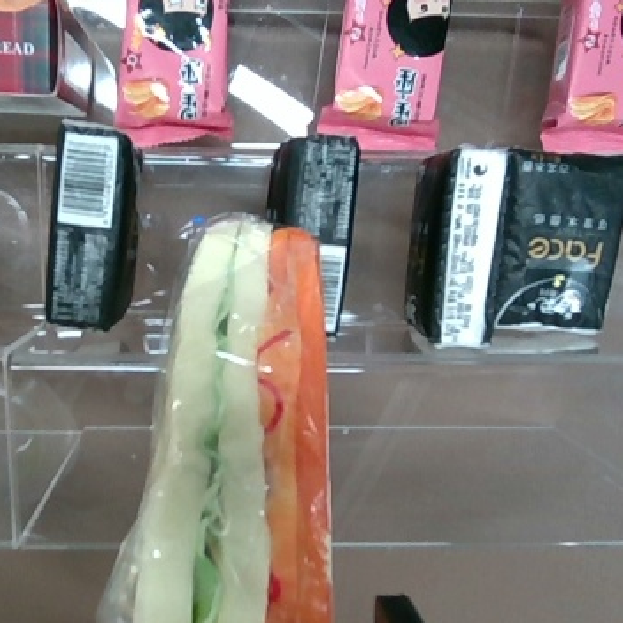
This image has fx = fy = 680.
**Point to a sandwich, then give the depth in m.**
230,459, 0.189 m

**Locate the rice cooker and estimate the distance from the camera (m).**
There isn't a rice cooker in this view.

